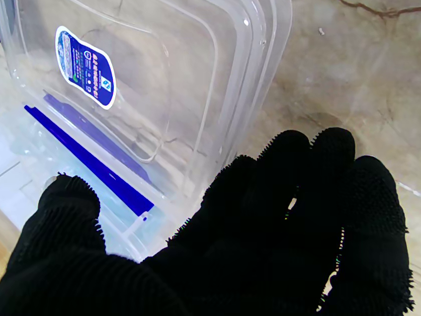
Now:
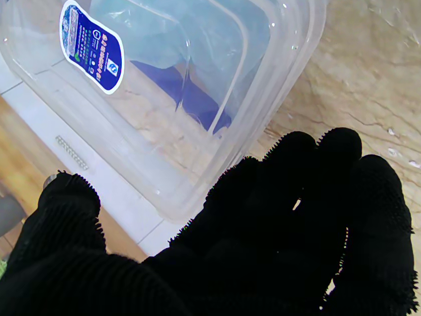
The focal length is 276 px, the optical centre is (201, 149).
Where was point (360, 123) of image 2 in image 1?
hidden
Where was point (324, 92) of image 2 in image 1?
hidden
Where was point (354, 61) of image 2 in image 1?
hidden
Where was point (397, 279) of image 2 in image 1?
on the gripper
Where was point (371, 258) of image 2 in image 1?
on the gripper
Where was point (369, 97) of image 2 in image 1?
hidden
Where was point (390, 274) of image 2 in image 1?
on the gripper
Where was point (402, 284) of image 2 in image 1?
on the gripper
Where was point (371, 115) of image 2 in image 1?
hidden
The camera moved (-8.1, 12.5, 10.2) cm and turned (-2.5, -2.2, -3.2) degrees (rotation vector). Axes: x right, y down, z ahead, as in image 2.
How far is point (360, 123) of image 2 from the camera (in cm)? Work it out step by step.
Same point in image 1: hidden, so can't triangulate
Depth ≈ 18.9 cm
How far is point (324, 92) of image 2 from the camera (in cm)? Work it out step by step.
Same point in image 1: hidden, so can't triangulate
Depth ≈ 19.5 cm
